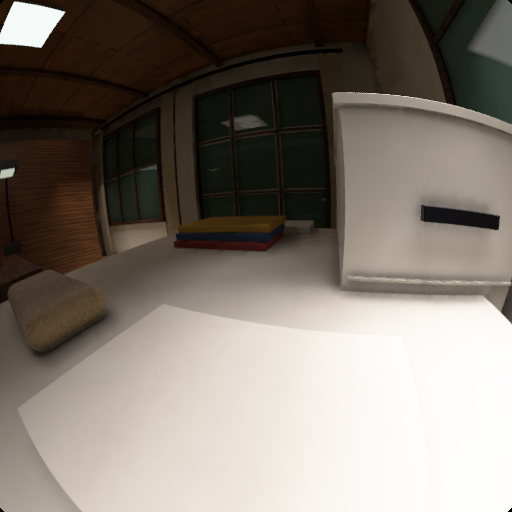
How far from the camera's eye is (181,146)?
244.4 cm

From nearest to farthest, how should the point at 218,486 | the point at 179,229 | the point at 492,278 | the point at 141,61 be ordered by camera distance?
the point at 218,486 → the point at 492,278 → the point at 179,229 → the point at 141,61

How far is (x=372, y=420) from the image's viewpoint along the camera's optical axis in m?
0.116

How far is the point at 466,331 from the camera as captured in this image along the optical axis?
0.223 metres

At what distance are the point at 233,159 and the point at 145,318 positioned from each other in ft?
7.903

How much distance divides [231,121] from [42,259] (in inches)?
126.90

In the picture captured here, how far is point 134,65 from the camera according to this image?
5.416 ft

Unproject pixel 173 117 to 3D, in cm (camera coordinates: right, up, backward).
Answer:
(-111.7, 187.5, -236.5)

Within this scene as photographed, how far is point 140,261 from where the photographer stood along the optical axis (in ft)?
2.400

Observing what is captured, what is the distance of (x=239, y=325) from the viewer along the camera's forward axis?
0.874ft

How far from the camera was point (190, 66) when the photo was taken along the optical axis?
202.2 centimetres

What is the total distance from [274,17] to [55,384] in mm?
2742

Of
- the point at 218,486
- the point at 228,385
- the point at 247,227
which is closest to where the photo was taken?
the point at 218,486

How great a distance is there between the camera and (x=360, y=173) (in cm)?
35.3

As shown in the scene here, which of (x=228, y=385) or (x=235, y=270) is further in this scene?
(x=235, y=270)

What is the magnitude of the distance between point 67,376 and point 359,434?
291mm

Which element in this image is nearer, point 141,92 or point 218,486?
point 218,486

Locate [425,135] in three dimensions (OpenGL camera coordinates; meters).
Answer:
(0.325, 0.231, -0.278)

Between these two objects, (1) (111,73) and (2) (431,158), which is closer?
(2) (431,158)

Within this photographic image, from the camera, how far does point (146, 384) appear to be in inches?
6.49

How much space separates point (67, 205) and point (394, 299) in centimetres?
383.6

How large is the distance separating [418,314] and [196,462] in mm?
396

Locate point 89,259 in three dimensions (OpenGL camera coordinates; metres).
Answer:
(-2.751, -0.058, -2.837)
